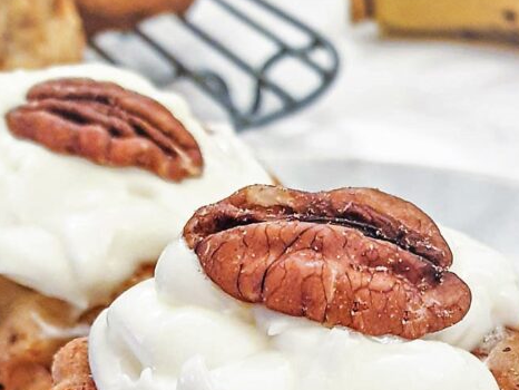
Estimate how far from the lens the pecan half @ <333, 259> is.
(A) 11.9 centimeters
(B) 31.0 centimeters
(C) 7.3 centimeters
(D) 19.2 centimeters
D
At what distance from the camera does the frosting swirl @ <291, 377> appear?
(A) 18.6 centimeters
(B) 28.5 centimeters
(C) 43.8 centimeters
A
